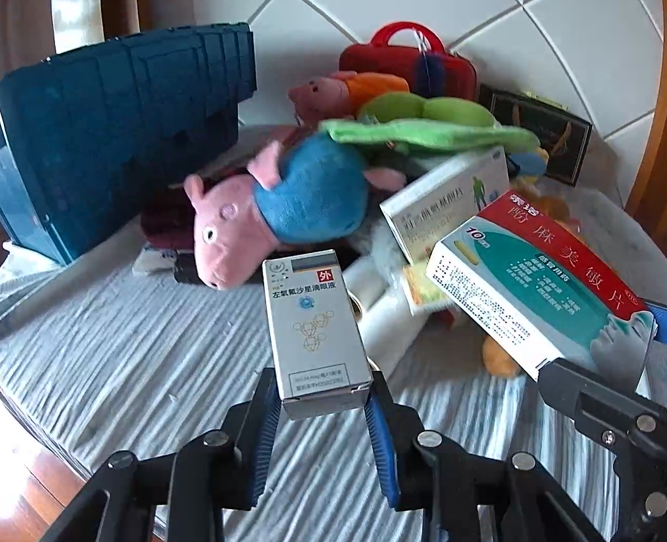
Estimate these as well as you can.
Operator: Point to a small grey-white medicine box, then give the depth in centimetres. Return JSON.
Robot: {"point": [315, 330], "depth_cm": 10.9}
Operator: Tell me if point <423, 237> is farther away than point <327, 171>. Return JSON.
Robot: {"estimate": false}
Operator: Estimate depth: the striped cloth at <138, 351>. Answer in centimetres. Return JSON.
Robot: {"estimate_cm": 25.3}
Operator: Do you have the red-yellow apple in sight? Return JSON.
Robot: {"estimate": false}
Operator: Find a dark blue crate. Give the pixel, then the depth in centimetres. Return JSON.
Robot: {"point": [112, 138], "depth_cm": 31.8}
